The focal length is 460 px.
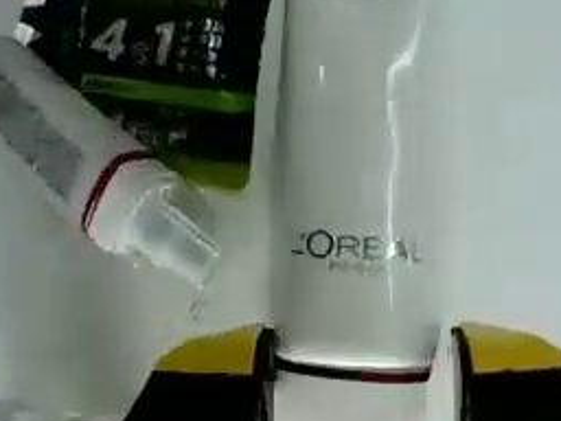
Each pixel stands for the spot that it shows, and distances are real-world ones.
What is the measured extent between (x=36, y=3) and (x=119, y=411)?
0.542 ft

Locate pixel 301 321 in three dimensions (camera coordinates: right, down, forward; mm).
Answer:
(4, 27, 110)

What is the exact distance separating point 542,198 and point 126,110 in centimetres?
13.9

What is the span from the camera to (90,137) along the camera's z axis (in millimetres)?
128

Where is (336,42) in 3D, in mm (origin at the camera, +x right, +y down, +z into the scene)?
(15, -48, 125)

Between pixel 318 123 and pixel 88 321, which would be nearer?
pixel 318 123

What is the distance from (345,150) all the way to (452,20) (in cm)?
6.1

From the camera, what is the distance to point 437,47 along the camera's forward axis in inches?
5.13

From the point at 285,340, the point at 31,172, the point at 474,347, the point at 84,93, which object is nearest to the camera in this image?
the point at 474,347

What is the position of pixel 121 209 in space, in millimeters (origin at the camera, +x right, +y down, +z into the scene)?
(-44, 1, 124)

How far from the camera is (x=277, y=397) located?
107 mm

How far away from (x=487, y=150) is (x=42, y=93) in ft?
0.462

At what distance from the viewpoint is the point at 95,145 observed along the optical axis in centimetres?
12.6

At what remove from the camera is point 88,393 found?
158mm

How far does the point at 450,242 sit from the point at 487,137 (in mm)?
34

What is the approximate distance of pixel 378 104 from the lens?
117 mm

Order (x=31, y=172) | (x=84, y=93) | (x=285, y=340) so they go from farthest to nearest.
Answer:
1. (x=84, y=93)
2. (x=31, y=172)
3. (x=285, y=340)

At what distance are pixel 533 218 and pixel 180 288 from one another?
113 mm

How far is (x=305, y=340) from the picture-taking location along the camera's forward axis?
109 mm

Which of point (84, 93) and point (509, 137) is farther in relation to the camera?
point (84, 93)

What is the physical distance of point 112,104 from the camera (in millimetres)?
153

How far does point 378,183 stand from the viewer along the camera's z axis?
11.0 centimetres
